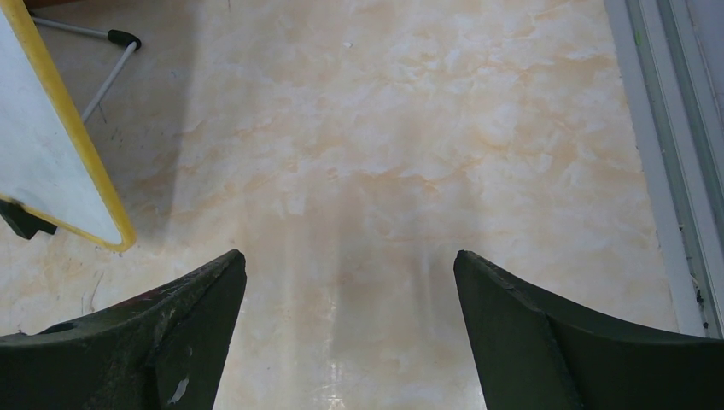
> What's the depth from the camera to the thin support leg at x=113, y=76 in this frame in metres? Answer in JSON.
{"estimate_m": 0.290}
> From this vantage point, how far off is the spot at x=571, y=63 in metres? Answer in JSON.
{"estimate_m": 0.231}
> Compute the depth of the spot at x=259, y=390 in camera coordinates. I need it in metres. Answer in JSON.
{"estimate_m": 0.218}
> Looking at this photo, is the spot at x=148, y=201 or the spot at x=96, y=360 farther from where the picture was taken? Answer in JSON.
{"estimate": "spot at x=148, y=201"}
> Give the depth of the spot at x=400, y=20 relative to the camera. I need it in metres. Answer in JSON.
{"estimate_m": 0.261}
